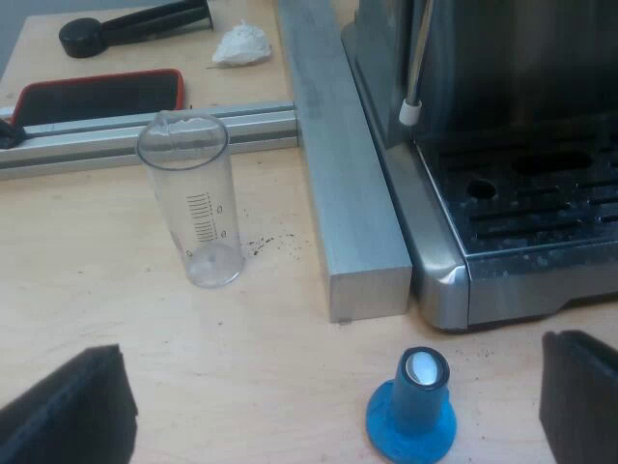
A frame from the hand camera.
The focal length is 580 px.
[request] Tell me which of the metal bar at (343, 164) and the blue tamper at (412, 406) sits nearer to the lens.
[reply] The blue tamper.
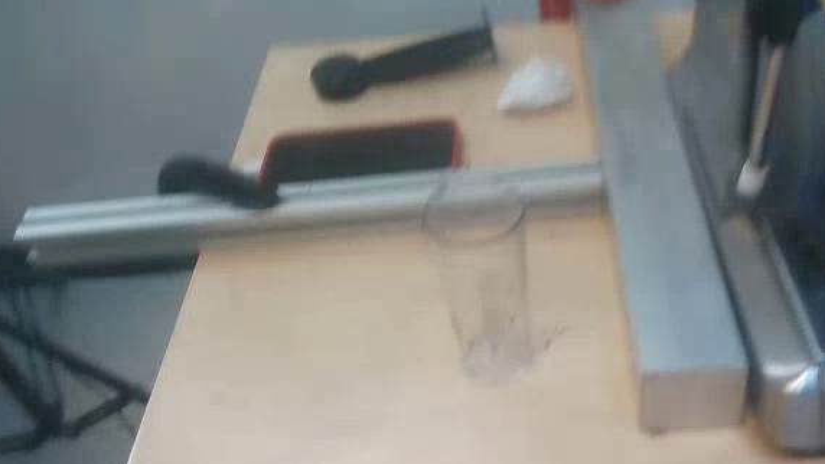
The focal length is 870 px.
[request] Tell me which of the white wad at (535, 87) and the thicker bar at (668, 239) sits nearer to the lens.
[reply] The thicker bar.
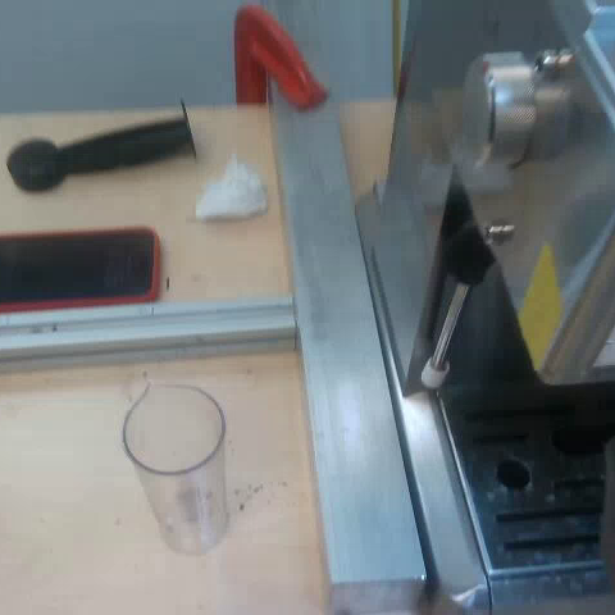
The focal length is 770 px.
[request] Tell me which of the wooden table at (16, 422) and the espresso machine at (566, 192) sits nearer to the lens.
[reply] The espresso machine.
